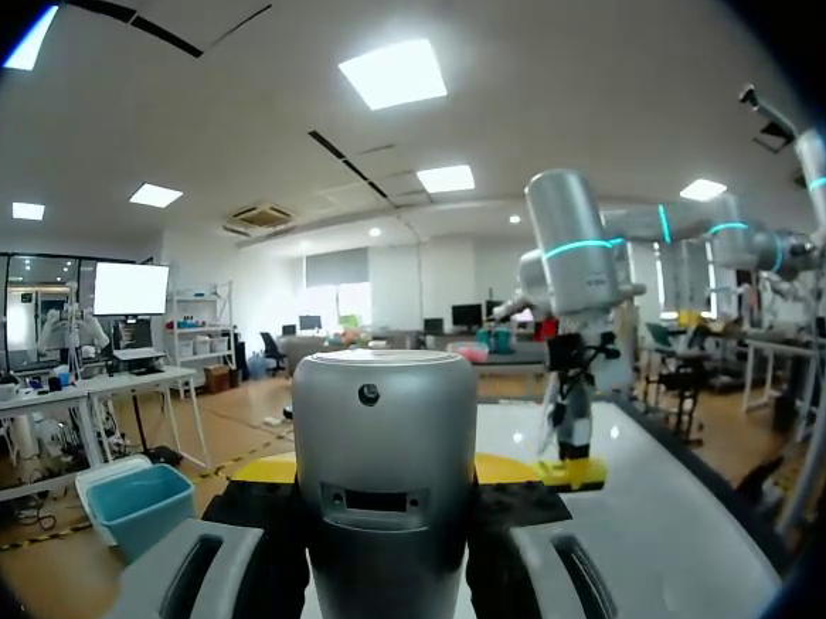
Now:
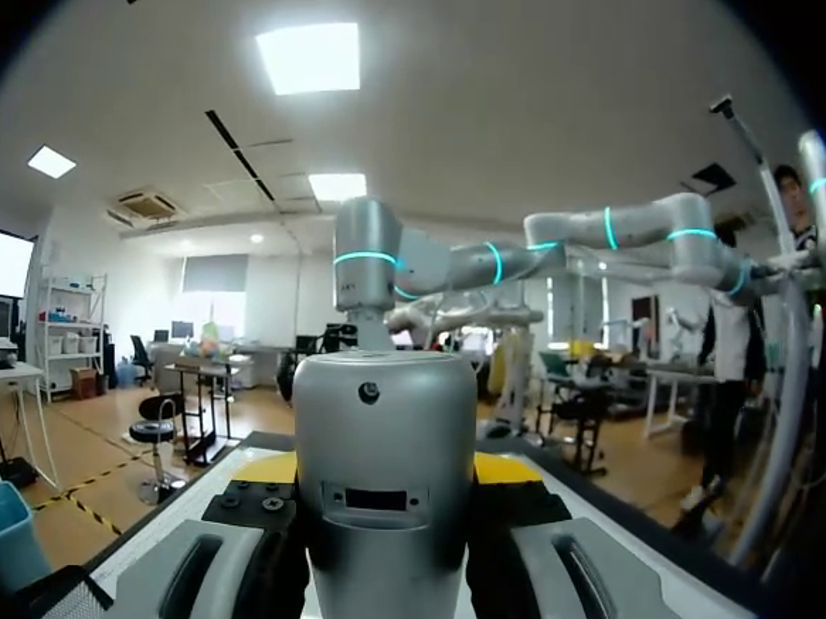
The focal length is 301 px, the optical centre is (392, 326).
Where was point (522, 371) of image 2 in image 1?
[631, 343]
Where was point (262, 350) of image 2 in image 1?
[392, 335]
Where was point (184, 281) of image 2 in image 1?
[307, 277]
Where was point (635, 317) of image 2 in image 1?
[738, 283]
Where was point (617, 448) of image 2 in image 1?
[714, 420]
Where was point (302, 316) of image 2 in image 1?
[427, 300]
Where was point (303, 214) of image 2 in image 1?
[418, 206]
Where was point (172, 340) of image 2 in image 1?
[300, 333]
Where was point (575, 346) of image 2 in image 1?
[683, 315]
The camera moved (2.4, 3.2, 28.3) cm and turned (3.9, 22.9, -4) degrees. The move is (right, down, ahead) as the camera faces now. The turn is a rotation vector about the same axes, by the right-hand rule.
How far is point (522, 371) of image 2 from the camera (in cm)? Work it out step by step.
Match in image 1: (631, 343)
Lens distortion: too large to triangulate
Depth ≈ 210.8 cm
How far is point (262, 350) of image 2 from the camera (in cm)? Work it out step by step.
Match in image 1: (392, 335)
Lens distortion: too large to triangulate
Depth ≈ 456.4 cm
